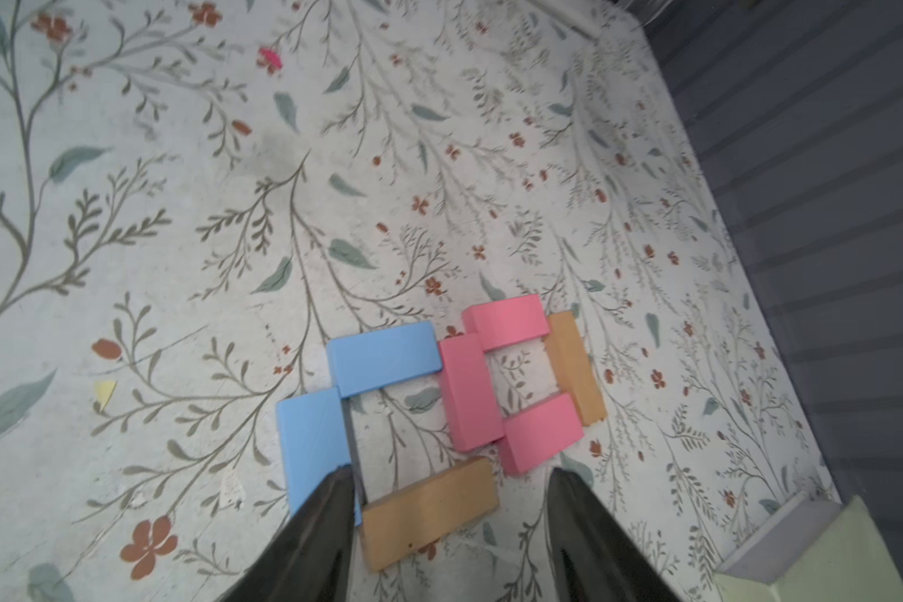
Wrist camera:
Would a rightward swipe starting at the pink crossbar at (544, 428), as seen by the camera, head toward the blue block at (376, 359)?
no
Seen from behind a backlit sign showing this photo, does the blue block at (376, 359) appear to the right or left of the pink crossbar?
right
